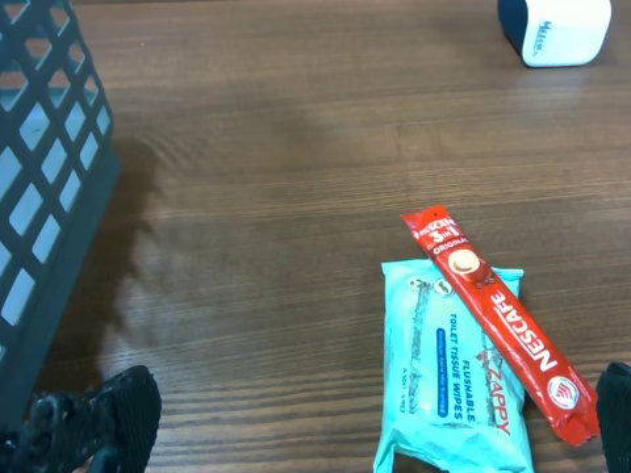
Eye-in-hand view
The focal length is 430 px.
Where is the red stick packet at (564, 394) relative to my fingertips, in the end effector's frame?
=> 87 mm to the right, 81 mm down and 75 mm forward
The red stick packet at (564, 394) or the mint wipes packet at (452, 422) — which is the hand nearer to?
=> mint wipes packet
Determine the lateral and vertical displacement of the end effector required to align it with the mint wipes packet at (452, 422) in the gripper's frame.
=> 33 mm to the right and 85 mm down
